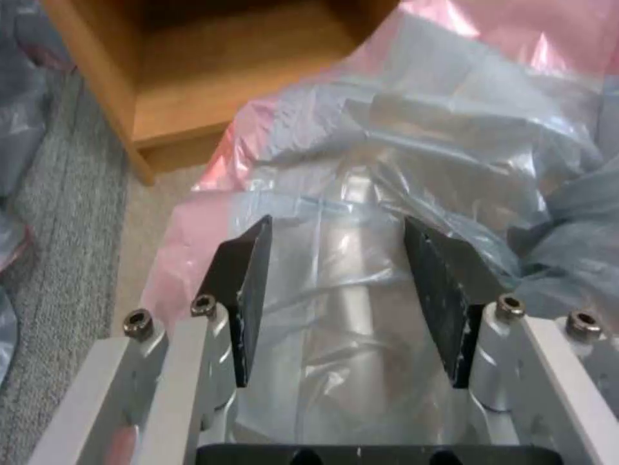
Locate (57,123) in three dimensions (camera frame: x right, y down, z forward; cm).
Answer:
(-43.2, -13.9, 53.8)

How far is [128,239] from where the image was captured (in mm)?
445

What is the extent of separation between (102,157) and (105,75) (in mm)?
163

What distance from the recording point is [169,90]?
461mm

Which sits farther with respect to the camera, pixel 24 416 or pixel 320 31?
pixel 320 31

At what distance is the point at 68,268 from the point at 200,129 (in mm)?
231

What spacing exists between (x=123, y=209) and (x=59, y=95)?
0.26 m

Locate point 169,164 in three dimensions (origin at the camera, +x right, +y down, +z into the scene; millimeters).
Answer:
(-209, -76, 475)

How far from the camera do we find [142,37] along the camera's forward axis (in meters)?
0.51

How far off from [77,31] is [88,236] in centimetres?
21.4

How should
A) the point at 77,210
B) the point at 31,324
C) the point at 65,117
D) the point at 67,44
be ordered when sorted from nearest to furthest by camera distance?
the point at 67,44, the point at 31,324, the point at 77,210, the point at 65,117

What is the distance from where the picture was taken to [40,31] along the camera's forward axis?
559mm

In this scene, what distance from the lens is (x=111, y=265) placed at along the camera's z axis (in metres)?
0.43

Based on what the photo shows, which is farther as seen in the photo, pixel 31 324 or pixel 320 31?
pixel 320 31

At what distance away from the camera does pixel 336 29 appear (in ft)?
1.67

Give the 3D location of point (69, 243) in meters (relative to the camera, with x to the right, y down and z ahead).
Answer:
(-0.339, 0.013, 0.446)

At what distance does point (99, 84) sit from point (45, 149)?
244 millimetres

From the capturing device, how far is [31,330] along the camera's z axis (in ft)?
1.31

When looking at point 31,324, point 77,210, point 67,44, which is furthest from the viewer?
point 77,210

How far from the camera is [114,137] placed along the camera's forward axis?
1.714 feet

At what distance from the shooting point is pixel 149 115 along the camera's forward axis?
17.38 inches

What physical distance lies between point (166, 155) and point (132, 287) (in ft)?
0.49

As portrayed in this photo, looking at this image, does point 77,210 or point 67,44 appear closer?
point 67,44
